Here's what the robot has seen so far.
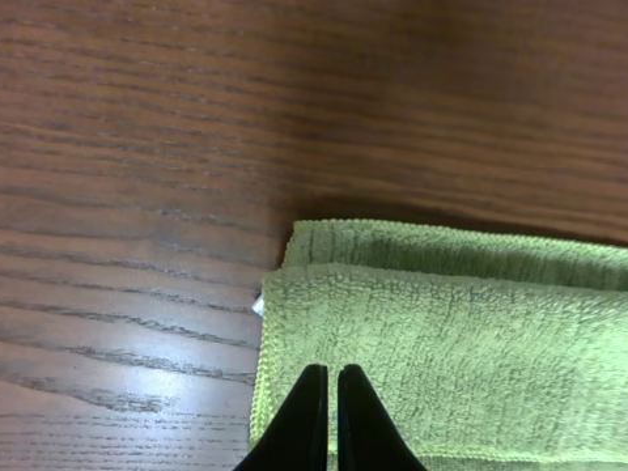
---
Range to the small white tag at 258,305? 16.9 centimetres
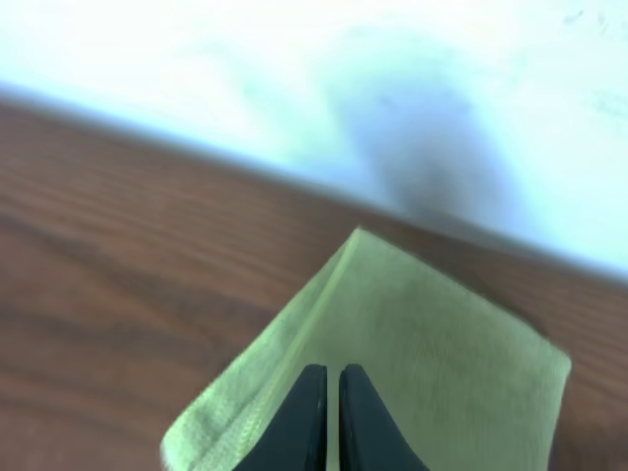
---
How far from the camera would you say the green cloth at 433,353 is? 20.1 centimetres
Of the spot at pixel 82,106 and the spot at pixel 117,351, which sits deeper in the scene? the spot at pixel 82,106
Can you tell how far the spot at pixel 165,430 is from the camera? 20.6 centimetres
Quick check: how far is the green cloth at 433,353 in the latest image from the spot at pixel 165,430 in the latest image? 13.4 centimetres
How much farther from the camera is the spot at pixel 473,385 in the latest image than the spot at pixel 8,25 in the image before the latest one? 4.7 centimetres
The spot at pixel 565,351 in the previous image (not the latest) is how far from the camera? 16.5 centimetres
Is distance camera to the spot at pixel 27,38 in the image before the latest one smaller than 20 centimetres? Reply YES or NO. YES
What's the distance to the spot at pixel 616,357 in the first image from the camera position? 16.8 centimetres
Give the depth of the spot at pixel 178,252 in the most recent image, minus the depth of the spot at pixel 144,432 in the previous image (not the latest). 7.9 centimetres
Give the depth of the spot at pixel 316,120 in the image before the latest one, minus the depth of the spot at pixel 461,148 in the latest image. -7.5 centimetres
